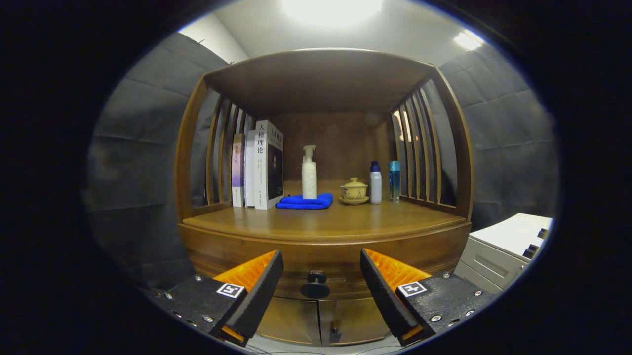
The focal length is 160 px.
Please report the distance between the lens and the lidded cup at pixel [354, 190]. I need it in cm. A rough figure will do. Write numbers in words.
forty-four centimetres
the camera and the white pump bottle at pixel [309, 174] less than 67 centimetres apart? Write 1 for yes and 0 for no.
1
Need the camera-distance difference: the blue cloth at pixel [304, 201] minus the drawer at pixel [321, 257]. I need it in cm. A rough figure will do. Write numbers in words.
twenty-one centimetres
